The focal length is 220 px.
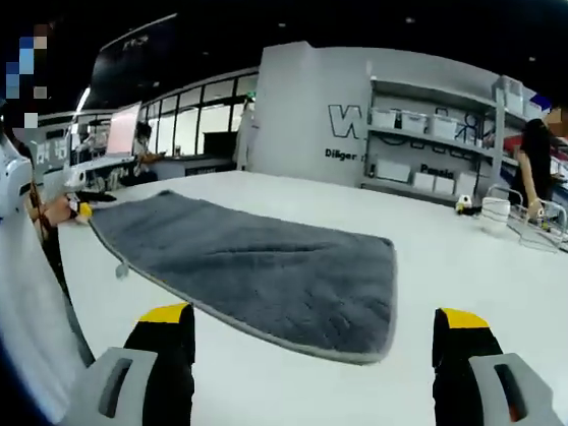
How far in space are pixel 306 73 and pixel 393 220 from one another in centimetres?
275.1

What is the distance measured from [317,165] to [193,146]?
10.597ft

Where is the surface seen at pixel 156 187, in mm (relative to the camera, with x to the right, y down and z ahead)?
(-550, -107, 805)

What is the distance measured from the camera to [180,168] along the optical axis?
2355 millimetres

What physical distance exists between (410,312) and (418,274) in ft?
0.364

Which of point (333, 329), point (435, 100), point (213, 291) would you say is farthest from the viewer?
point (435, 100)

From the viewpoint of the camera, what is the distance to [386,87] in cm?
193.0

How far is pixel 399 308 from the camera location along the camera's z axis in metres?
0.217

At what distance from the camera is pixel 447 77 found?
175.0 cm

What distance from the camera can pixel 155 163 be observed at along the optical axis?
2.562 meters

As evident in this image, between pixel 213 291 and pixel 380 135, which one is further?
pixel 380 135

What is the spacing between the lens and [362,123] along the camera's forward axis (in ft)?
8.062

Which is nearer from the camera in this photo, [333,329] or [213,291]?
[333,329]

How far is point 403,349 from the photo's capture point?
15.5 centimetres

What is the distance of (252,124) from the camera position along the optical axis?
2.822m

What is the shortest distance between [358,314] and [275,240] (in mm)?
212

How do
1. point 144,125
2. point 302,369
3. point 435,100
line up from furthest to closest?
1. point 144,125
2. point 435,100
3. point 302,369

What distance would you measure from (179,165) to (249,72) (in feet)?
8.222

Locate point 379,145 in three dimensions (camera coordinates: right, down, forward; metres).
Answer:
(1.173, -0.850, 2.420)

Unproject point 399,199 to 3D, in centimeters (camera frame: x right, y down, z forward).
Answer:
(54.2, -6.4, 91.3)

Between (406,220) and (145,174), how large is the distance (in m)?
3.072

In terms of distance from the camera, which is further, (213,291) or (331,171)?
(331,171)

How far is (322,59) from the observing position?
2.467m
